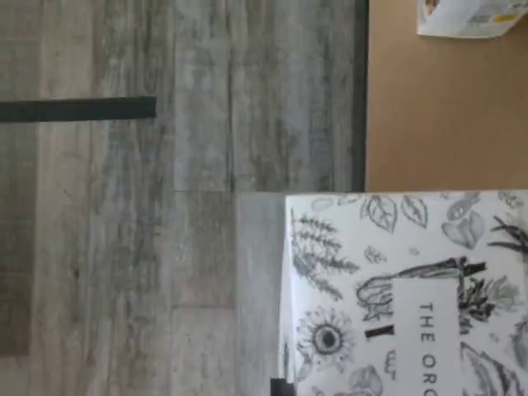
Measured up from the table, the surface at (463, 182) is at 0 mm.
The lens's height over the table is 343 mm.
